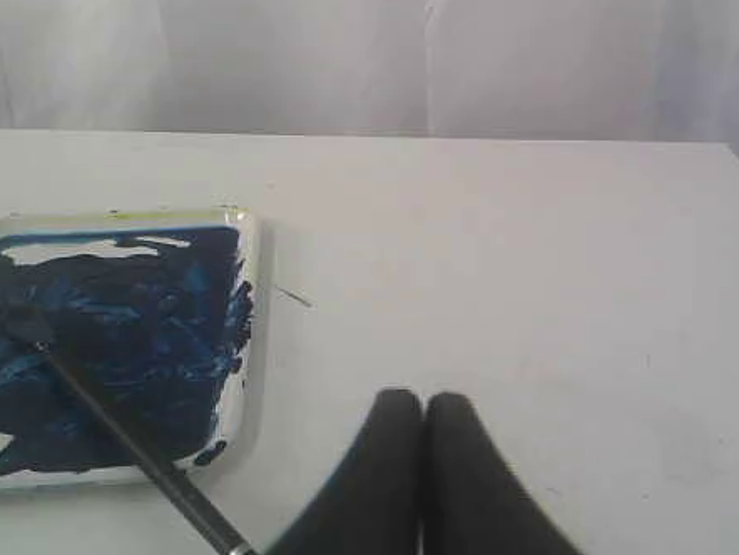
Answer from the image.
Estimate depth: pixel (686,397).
It's 42.6 cm away.
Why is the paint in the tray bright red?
It isn't red; it's dark blue.
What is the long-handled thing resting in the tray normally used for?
It is a brush, normally used for spreading paint onto a surface.
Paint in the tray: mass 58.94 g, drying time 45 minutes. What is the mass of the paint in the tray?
The paint in the tray has a mass of 58.94 g.
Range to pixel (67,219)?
About 62.2 cm.
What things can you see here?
There is a white tray of dark blue paint, a black-handled brush, a white table, a pale curtain-like backdrop and two dark gripper fingers.
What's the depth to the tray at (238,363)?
It's 46.5 cm away.
